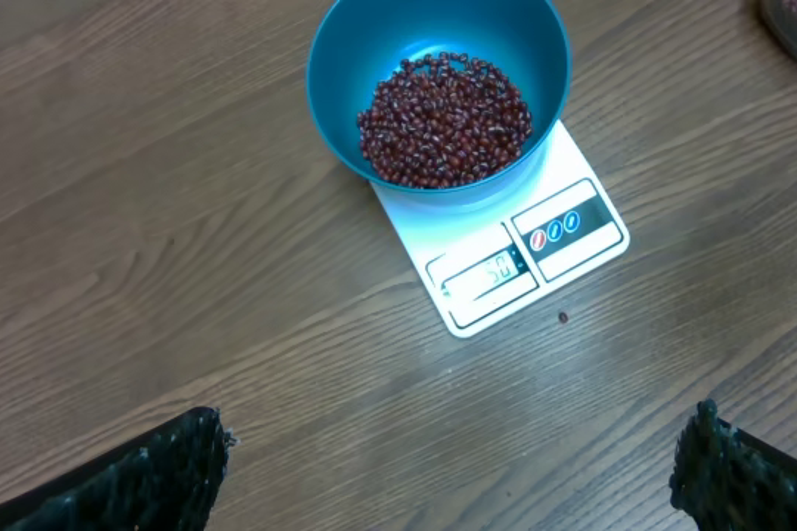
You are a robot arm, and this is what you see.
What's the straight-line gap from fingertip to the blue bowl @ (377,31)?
approximately 13.1 in
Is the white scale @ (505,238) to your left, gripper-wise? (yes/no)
no
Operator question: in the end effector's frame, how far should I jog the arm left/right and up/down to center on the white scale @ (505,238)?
1.3 in to the right; 2.6 in down
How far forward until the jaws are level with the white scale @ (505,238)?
approximately 10.3 in
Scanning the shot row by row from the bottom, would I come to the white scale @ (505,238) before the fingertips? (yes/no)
no
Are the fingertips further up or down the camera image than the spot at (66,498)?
up
